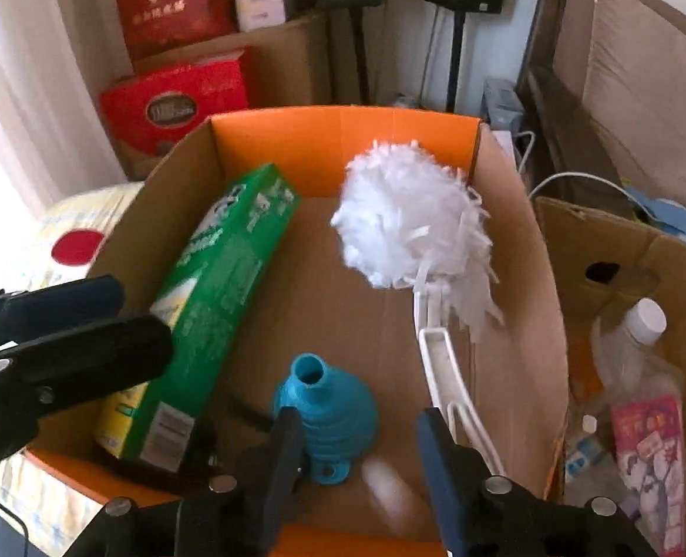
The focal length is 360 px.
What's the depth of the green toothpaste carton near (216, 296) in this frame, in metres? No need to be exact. Somewhere near 0.22 metres.
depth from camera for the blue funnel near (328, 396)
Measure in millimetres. Roughly 168 millimetres.
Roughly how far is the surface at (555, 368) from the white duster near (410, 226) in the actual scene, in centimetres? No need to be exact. Somewhere around 9 centimetres.
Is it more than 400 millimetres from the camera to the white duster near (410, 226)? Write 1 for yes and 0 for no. 0
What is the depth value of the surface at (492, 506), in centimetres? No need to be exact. Looks like 6 centimetres.
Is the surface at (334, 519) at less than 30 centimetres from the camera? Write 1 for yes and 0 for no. 1
